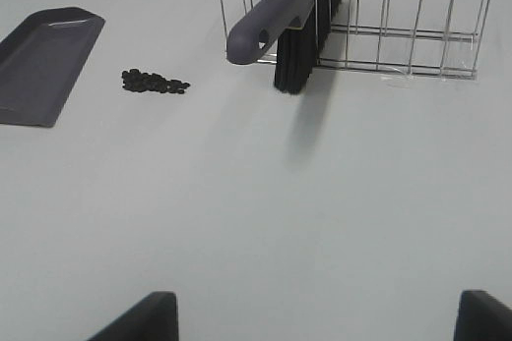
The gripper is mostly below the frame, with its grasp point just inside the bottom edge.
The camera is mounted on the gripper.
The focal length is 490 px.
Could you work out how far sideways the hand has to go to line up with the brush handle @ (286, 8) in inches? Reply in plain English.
To be in line with the brush handle @ (286, 8), the fingertips should slide 0.7 inches to the left.
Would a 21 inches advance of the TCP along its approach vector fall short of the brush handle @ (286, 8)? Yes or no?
no
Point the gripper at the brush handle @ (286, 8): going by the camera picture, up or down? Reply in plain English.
In the gripper's camera frame, the direction toward the brush handle @ (286, 8) is up.
